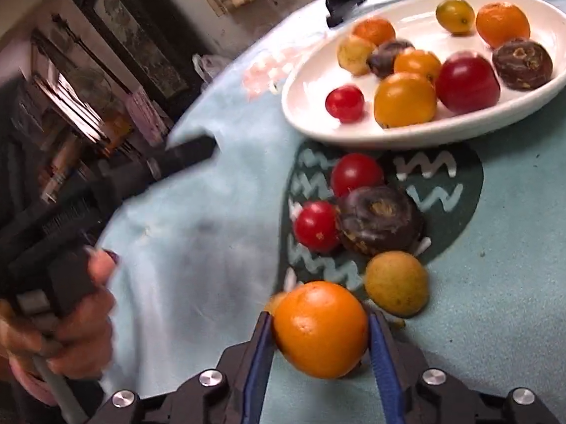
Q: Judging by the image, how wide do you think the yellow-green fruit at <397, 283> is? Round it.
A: 3cm.
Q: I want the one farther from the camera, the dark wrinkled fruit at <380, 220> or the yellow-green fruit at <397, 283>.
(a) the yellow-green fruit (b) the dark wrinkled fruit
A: (b)
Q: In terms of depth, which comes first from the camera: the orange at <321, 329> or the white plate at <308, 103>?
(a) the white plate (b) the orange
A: (b)
